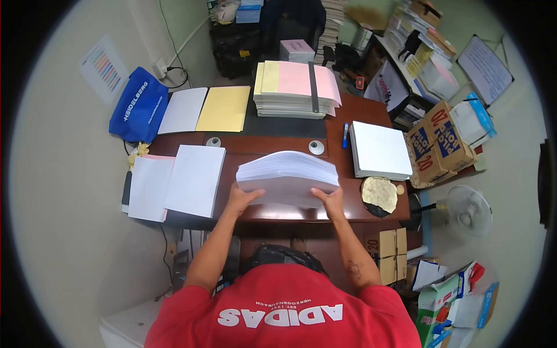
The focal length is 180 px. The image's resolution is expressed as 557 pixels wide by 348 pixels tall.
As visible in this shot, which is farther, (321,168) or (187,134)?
(187,134)

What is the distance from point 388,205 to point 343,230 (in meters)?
0.360

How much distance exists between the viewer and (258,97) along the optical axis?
2.061 feet

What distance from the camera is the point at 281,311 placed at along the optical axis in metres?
0.219

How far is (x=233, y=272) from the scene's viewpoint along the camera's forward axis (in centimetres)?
83.0

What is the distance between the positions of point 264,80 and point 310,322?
749mm

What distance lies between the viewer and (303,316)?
0.686 ft

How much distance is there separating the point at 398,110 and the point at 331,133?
1102 mm

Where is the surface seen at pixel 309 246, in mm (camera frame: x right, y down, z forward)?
(222, 496, 1322)

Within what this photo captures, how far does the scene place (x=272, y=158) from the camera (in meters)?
0.462

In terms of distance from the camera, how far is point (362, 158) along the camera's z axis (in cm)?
61.8

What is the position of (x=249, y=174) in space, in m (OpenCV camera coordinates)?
(-0.081, -0.023, 0.454)

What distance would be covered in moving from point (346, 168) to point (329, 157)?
0.282 ft

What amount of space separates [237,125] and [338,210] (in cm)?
53.7

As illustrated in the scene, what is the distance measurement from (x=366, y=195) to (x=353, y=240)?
30.3cm

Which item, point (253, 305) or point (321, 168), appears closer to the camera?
point (253, 305)

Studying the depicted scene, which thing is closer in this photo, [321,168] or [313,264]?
[321,168]

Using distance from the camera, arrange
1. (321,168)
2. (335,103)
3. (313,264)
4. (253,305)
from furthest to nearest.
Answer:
(335,103) → (313,264) → (321,168) → (253,305)

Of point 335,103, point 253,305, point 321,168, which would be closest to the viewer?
point 253,305

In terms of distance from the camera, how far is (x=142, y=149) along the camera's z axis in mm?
650

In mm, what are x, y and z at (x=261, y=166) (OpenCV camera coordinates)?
(-52, -44, 461)

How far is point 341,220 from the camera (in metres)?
0.473

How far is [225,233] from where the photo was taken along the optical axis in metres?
0.443
